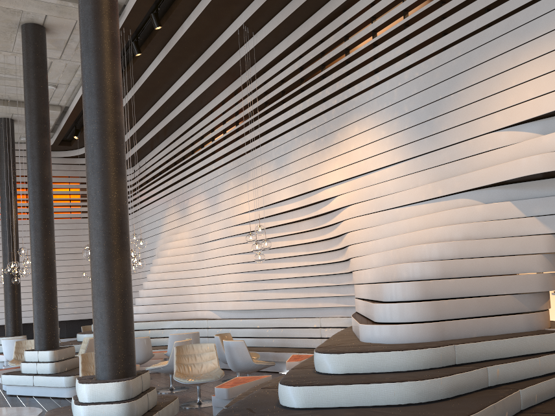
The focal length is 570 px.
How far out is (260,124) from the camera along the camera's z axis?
10.2 metres

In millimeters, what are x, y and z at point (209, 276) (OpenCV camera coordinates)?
(-1483, 1486, 12346)

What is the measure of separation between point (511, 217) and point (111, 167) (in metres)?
3.86

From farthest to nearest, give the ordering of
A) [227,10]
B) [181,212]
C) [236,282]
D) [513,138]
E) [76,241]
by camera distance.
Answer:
[76,241]
[181,212]
[236,282]
[227,10]
[513,138]

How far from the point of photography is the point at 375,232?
7192 mm

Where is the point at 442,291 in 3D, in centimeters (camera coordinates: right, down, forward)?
(149, 75, 507)

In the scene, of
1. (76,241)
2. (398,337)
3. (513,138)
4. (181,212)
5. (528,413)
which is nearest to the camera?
(528,413)

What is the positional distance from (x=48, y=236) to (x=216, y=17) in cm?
439

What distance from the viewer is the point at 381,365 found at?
4349 mm

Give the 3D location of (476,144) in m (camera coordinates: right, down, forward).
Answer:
(2.05, -0.65, 5.95)

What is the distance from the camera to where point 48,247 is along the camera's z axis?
363 inches

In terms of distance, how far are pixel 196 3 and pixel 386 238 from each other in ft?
16.4

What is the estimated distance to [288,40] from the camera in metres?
9.25

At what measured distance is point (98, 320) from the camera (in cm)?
525

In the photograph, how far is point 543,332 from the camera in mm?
4994

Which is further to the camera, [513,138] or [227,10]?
[227,10]

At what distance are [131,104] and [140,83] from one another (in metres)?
1.18

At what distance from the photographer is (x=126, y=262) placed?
17.8ft

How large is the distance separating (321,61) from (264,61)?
1.65 metres

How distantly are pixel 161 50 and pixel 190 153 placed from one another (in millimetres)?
3056

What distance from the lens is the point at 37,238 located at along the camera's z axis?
918 cm

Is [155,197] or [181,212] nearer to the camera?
[181,212]

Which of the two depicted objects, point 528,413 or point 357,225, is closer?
point 528,413
